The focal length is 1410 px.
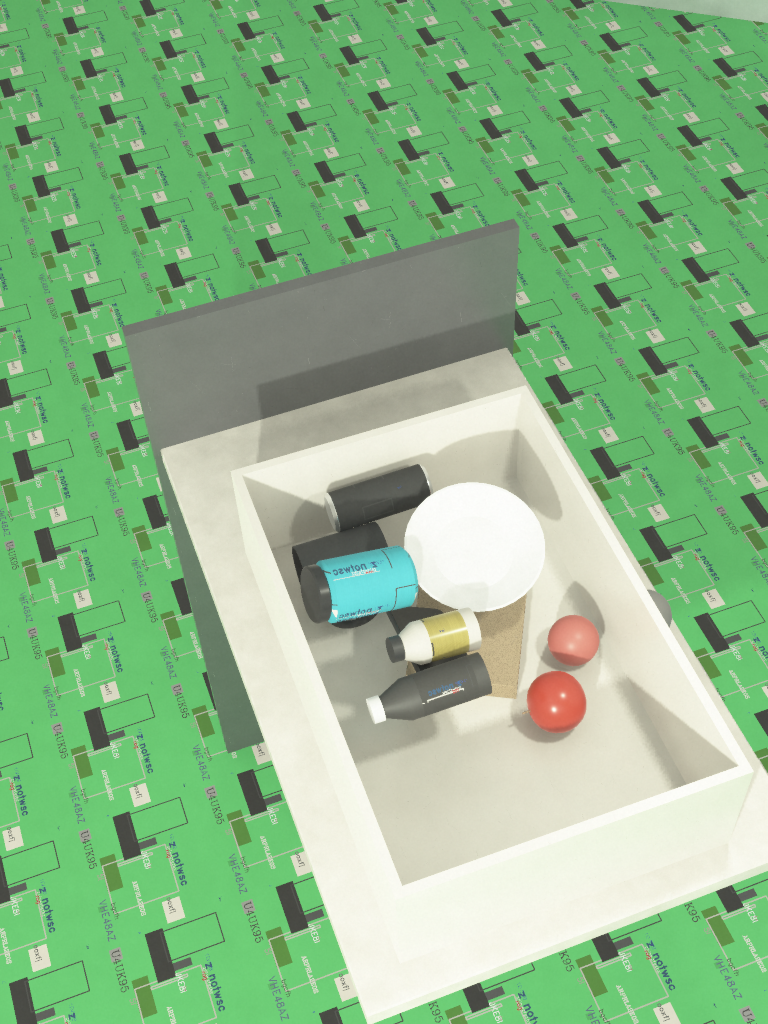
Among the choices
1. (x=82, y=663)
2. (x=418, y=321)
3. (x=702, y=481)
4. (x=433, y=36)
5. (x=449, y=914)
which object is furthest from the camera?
(x=433, y=36)

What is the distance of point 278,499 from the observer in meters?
1.816

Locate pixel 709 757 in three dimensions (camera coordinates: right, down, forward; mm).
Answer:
(360, 271, 1557)

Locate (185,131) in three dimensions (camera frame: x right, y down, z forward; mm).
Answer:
(-553, -1060, 3927)

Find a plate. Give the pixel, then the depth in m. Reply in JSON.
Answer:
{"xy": [475, 546], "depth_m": 1.725}

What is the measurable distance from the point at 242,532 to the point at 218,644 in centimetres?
61.4

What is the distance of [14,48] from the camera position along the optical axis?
4209 mm

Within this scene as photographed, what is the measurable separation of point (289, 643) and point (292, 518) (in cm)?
23.0

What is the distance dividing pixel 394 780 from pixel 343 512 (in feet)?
1.126

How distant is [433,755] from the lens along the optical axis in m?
1.690

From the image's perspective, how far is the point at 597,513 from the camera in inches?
66.87

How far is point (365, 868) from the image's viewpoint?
159.2 centimetres

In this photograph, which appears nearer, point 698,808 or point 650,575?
point 698,808

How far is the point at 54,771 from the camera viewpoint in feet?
8.825

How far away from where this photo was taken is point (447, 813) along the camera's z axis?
5.386ft

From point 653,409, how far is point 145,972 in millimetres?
1650

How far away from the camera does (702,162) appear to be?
3.764 m

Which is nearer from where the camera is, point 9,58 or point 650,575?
point 650,575
